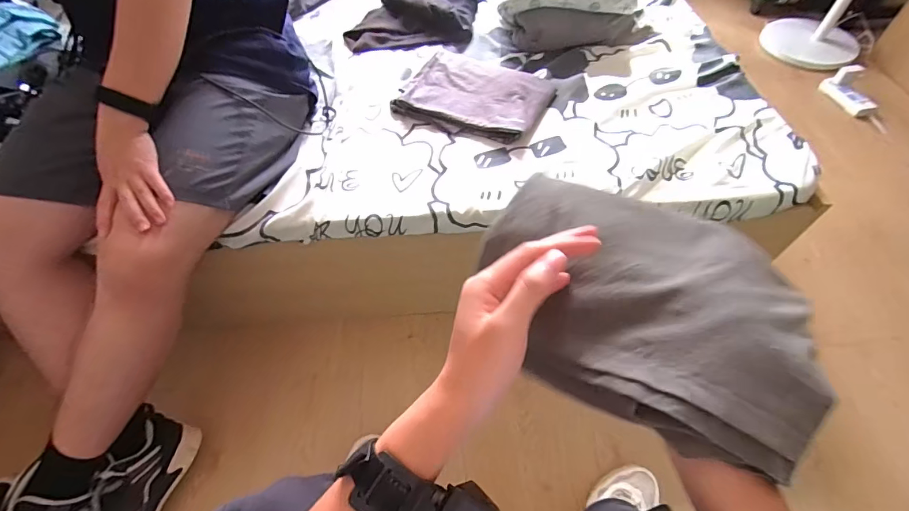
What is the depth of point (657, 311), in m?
0.31
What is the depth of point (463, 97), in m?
0.84
